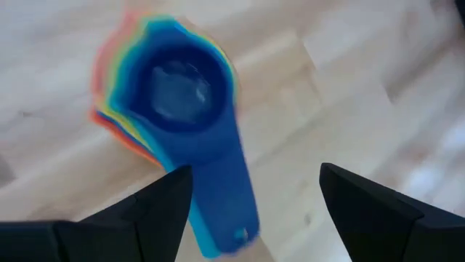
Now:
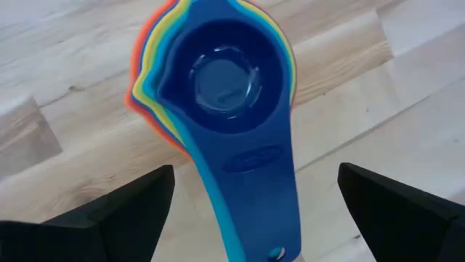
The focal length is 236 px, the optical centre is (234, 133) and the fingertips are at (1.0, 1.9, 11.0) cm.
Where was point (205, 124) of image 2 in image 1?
[167, 129]
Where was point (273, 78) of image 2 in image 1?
[219, 89]
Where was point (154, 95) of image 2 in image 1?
[120, 108]
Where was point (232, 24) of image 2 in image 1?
[182, 46]
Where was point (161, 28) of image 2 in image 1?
[122, 50]
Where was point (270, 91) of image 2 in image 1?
[218, 99]
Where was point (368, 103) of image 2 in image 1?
[299, 107]
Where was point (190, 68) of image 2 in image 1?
[149, 84]
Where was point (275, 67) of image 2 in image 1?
[220, 79]
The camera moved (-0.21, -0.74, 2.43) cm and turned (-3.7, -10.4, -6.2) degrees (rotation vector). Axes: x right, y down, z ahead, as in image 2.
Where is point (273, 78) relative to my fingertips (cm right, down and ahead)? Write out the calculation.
In image 1: (219, 89)
Lens distortion: small
Without the rotation = (219, 89) rotated by (3.7, 10.4, 6.2) degrees = (268, 74)
Parallax in x = 268 − 273 = -5 px, too small to triangulate
Depth by eye ≈ 11.4 cm
Right of the camera = (x − centre x) × depth ÷ focal length = (273 − 234) × 11.4 ÷ 236 = 1.9 cm
Down from the camera = (y − centre y) × depth ÷ focal length = (78 − 133) × 11.4 ÷ 236 = -2.7 cm
From the fingertips = (right, down, depth) − fingertips = (1.9, -2.7, 11.4) − (1.0, 1.9, 11.0) = (0.9, -4.6, 0.4) cm
Is that point where the fingertips would close? no
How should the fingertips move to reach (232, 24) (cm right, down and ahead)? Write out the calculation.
In image 1: (182, 46)
Lens distortion: small
Without the rotation = (182, 46) rotated by (3.7, 10.4, 6.2) degrees = (235, 27)
Parallax in x = 235 − 232 = 3 px, too small to triangulate
Depth by eye ≈ 10.6 cm
Right of the camera = (x − centre x) × depth ÷ focal length = (232 − 234) × 10.6 ÷ 236 = -0.1 cm
Down from the camera = (y − centre y) × depth ÷ focal length = (24 − 133) × 10.6 ÷ 236 = -4.9 cm
From the fingertips = (right, down, depth) − fingertips = (-0.1, -4.9, 10.6) − (1.0, 1.9, 11.0) = (-1.1, -6.8, -0.4) cm
Is that point where the fingertips would close? no
